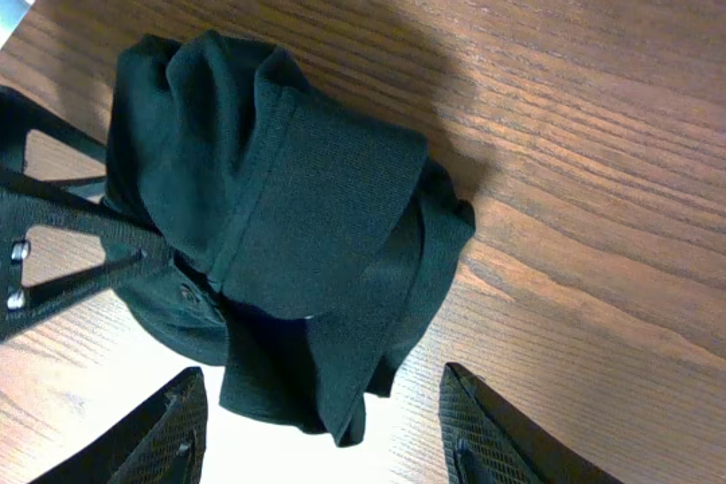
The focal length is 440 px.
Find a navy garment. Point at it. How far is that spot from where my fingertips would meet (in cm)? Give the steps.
Where the fingertips would meet: at (319, 400), depth ≈ 9.5 cm
Navy garment: at (295, 195), depth ≈ 17.2 cm
Ahead = object depth - fingertip depth = 17.2 - 9.5 = 7.7 cm
Right of the fingertips ≈ -1.0 cm
Down from the fingertips ≈ -5.2 cm
Total distance = √(ahead² + right² + down²) = √(7.7² + (-1.0)² + (-5.2)²) = 9.3 cm
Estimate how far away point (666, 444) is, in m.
0.262
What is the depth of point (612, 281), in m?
0.242
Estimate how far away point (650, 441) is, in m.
0.263
